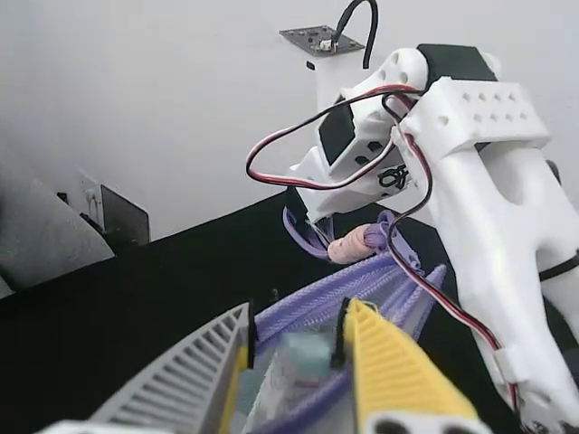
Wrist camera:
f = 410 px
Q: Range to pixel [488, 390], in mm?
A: 361
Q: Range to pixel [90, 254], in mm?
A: 533
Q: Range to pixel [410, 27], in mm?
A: 523
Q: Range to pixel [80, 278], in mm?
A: 421
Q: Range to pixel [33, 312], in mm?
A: 383
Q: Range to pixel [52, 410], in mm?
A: 309
